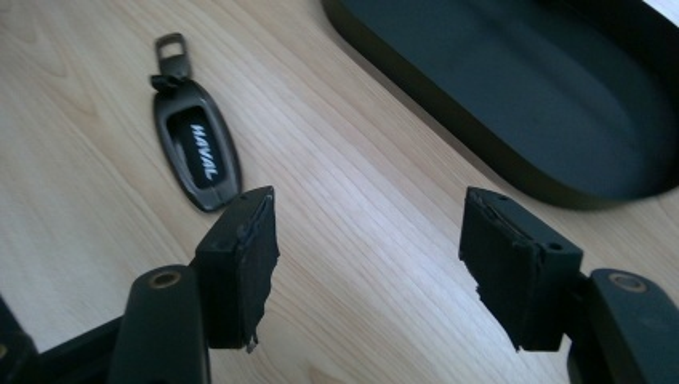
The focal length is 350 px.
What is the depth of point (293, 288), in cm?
20.2
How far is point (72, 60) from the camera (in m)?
0.242
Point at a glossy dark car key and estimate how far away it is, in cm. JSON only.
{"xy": [196, 141], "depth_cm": 20.9}
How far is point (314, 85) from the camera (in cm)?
24.3
